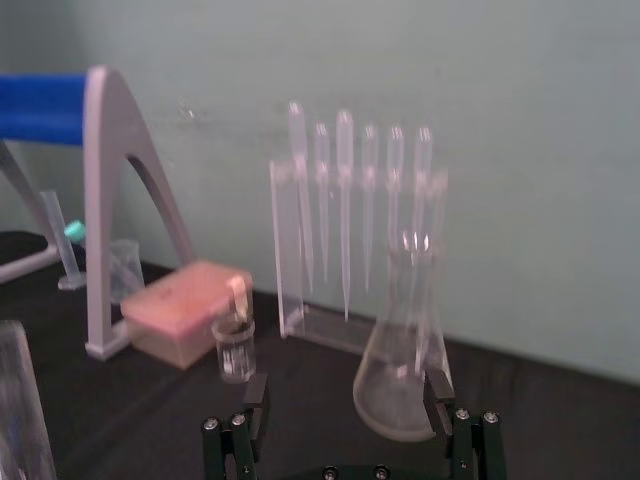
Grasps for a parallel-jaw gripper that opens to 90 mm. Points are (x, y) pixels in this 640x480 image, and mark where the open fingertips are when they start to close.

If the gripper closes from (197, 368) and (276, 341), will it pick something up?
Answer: Yes

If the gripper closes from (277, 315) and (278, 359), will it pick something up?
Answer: No

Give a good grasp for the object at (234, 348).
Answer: [[205, 357], [267, 345]]

